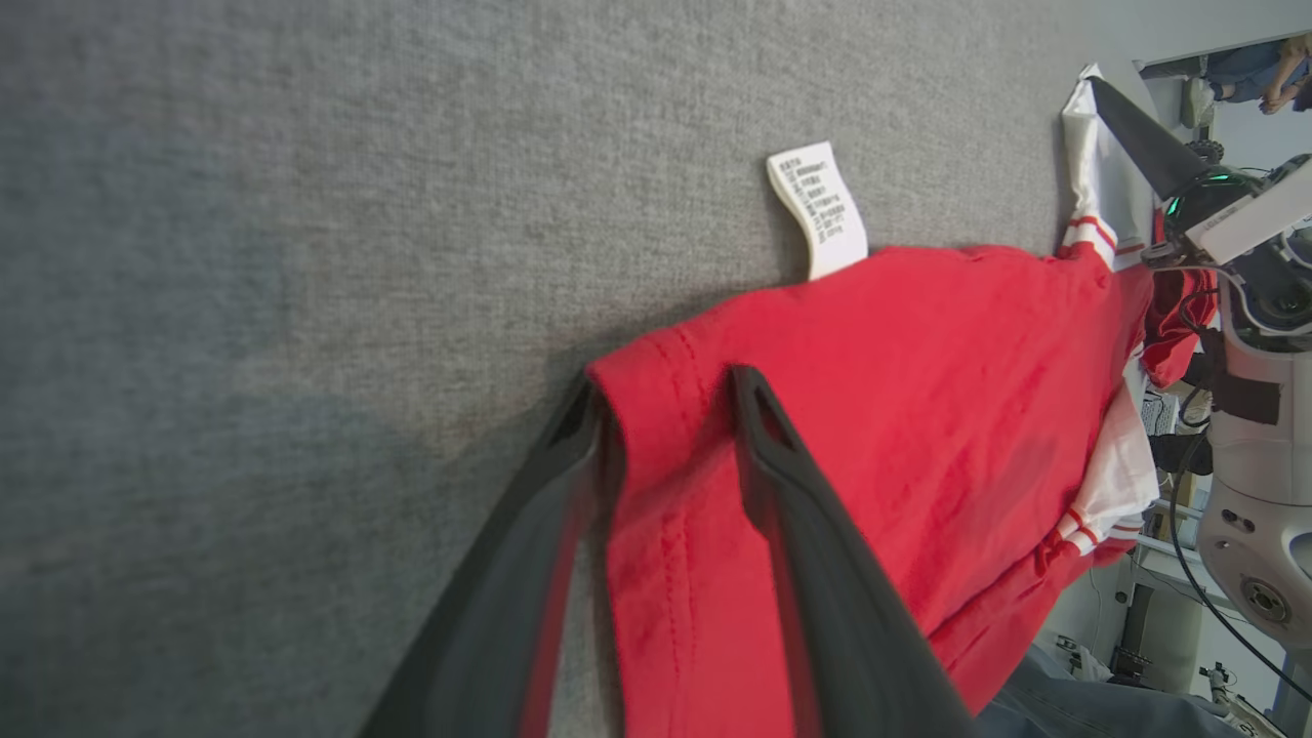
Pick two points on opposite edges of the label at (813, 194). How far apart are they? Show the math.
Real size ≈ 3.0 cm
Opposite edges: (795, 149), (842, 267)
Apparent size = √((842 − 795)² + (267 − 149)²) = 127 px
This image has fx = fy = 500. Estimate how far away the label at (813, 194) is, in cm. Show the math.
Distance from the camera = focal length × real size / apparent size = 500 × 3.0 / 127 = 11.8 cm
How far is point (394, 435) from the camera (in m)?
0.076
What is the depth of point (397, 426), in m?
0.076
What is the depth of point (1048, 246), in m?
0.231
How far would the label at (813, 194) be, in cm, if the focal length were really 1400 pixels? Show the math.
Distance from the camera = focal length × real size / apparent size = 1400 × 3.0 / 127 = 33.1 cm
